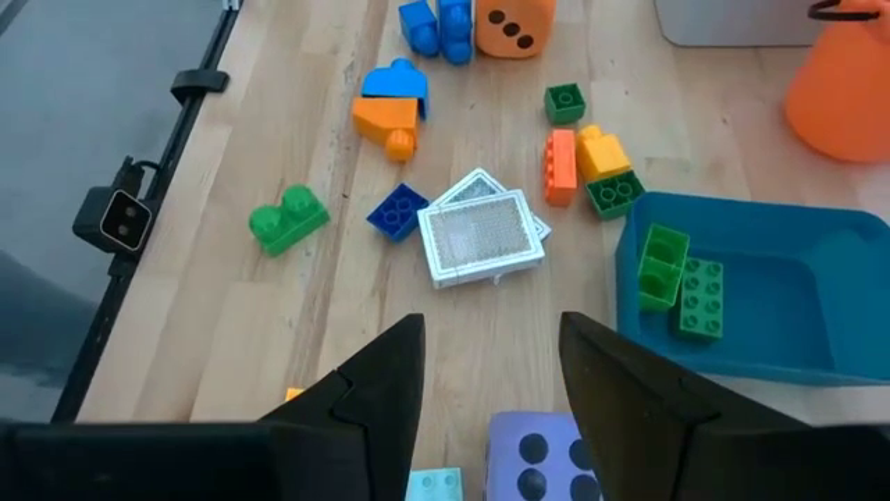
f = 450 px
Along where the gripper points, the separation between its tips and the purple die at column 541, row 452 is 104 millimeters.
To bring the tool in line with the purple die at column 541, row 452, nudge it right.
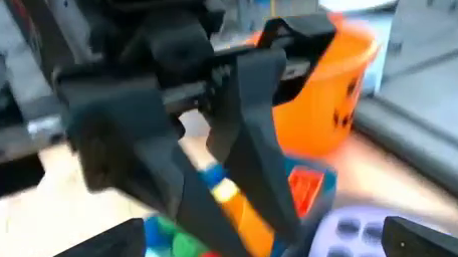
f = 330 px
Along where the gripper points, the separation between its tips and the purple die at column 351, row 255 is 91 millimeters.
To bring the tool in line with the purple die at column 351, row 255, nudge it right.
